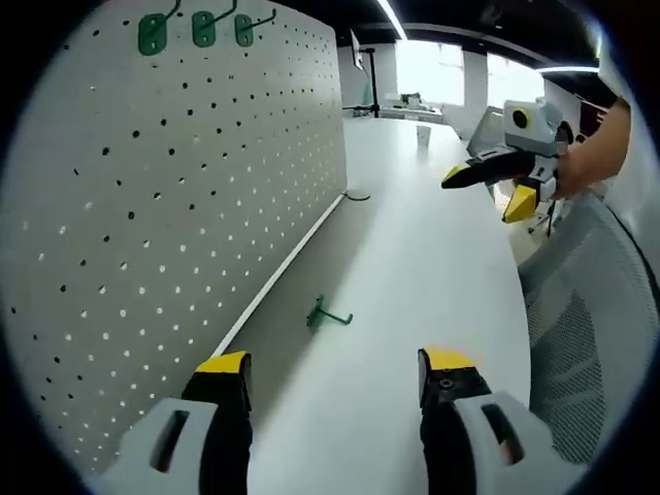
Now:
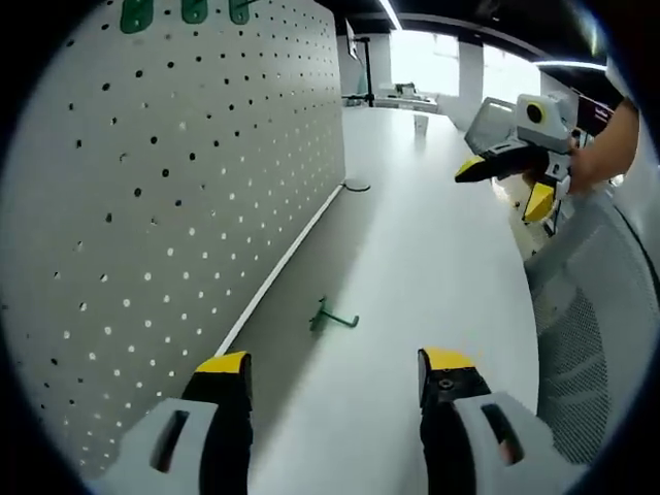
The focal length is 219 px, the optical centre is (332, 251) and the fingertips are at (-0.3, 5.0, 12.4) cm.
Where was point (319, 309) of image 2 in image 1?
[316, 307]
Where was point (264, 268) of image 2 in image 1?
[266, 270]
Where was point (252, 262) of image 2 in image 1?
[255, 262]
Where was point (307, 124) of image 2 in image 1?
[309, 137]
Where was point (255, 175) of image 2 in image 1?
[260, 184]
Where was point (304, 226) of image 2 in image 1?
[306, 232]
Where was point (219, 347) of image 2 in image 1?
[216, 347]
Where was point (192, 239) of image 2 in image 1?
[202, 239]
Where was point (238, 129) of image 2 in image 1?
[245, 142]
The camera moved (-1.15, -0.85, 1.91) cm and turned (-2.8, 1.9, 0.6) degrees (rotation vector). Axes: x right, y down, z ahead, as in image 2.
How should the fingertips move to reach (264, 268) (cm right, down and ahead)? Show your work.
In image 1: (266, 270)
Lens distortion: small
Without the rotation = (266, 270) rotated by (2.8, -1.9, -0.6) degrees = (258, 260)
Shift in y = 260 − 268 = -8 px, too small to triangulate
Estimated depth ≈ 25.0 cm
Right of the camera ≈ -8.1 cm
Down from the camera ≈ 2.0 cm
Offset = (right, down, depth) − fingertips = (-8.1, 2.0, 25.0) − (-0.3, 5.0, 12.4) = (-7.8, -3.0, 12.6) cm
Would the fingertips close on that exact spot? no
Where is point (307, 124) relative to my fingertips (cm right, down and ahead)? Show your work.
In image 1: (309, 137)
Lens distortion: too large to triangulate
Estimated depth ≈ 26.2 cm
Right of the camera ≈ -3.4 cm
Down from the camera ≈ -17.5 cm
Offset = (right, down, depth) − fingertips = (-3.4, -17.5, 26.2) − (-0.3, 5.0, 12.4) = (-3.1, -22.5, 13.8) cm
Would the fingertips close on that exact spot? no
